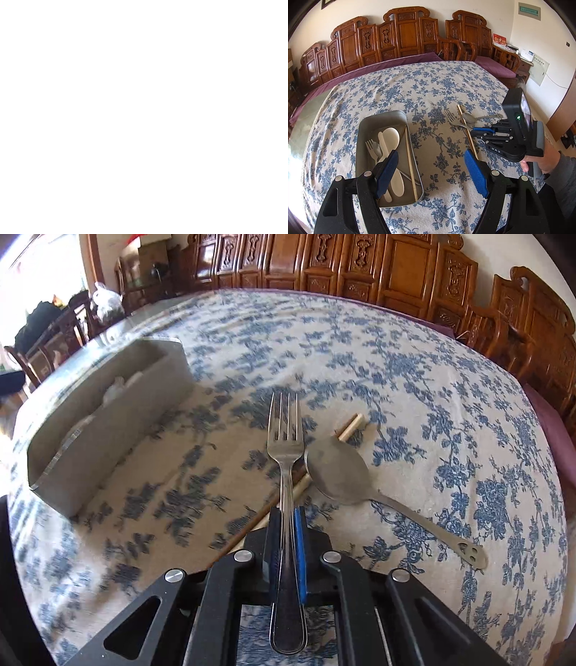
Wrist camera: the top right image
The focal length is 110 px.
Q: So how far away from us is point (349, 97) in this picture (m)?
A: 0.396 m from the camera.
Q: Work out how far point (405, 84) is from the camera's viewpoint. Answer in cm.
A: Point (405, 84) sits about 43.7 cm away.
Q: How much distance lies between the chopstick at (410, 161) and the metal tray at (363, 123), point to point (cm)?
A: roughly 14.8 cm
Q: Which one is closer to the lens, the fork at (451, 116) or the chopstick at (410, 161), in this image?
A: That would be the chopstick.
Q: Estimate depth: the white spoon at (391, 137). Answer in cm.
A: It's 24.1 cm away.
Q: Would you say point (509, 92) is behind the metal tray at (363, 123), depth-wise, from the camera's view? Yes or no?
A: no
